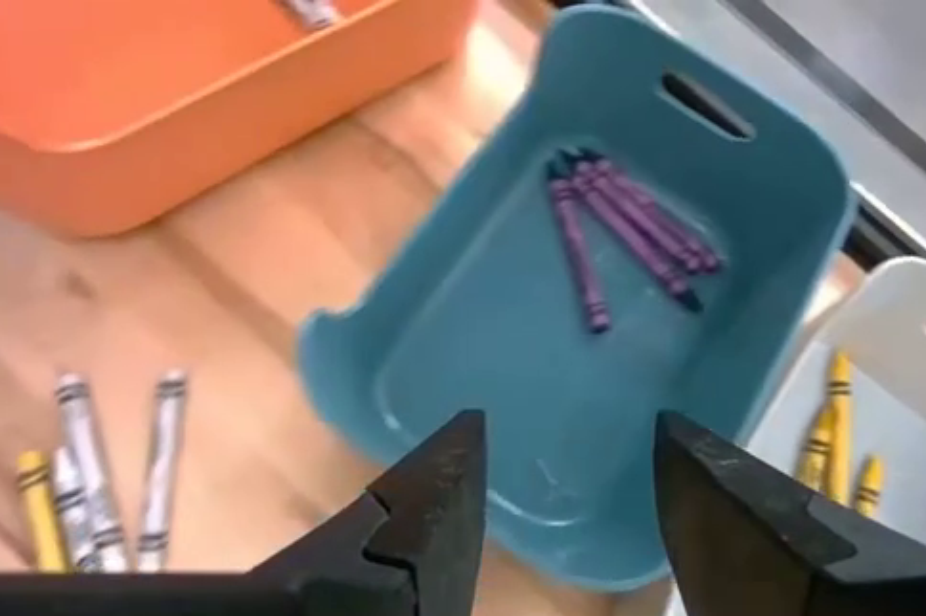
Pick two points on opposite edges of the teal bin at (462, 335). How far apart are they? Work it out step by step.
Physical size ≈ 14.6 cm
Opposite edges: (445, 195), (762, 407)
Size in the image = √((762 - 445)² + (407 - 195)²) = 381 px
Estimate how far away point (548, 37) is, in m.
0.25
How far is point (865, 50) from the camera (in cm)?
151.5
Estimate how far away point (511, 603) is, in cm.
25.9
